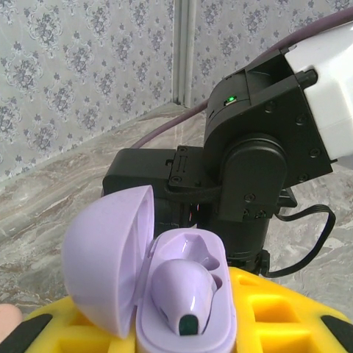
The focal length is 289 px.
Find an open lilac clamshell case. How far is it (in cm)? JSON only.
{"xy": [108, 258], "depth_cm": 5.4}
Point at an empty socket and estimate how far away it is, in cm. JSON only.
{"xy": [196, 246], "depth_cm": 7.5}
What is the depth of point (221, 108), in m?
0.16
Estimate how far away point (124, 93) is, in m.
0.71
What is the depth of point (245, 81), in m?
0.17
